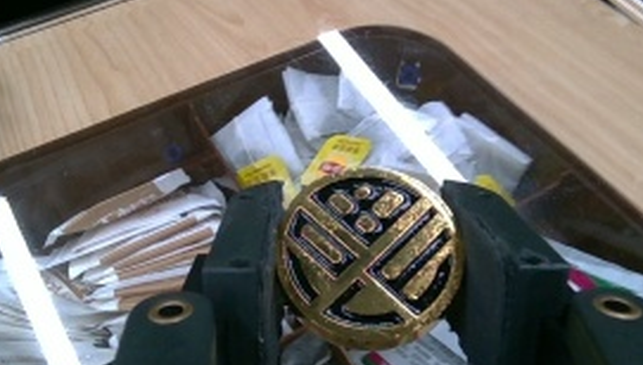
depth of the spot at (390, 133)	240 mm
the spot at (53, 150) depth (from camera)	224 mm
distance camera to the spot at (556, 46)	365 mm
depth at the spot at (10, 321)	186 mm
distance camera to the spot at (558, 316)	72 mm
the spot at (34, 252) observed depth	217 mm
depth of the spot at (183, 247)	217 mm
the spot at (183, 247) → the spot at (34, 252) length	64 mm
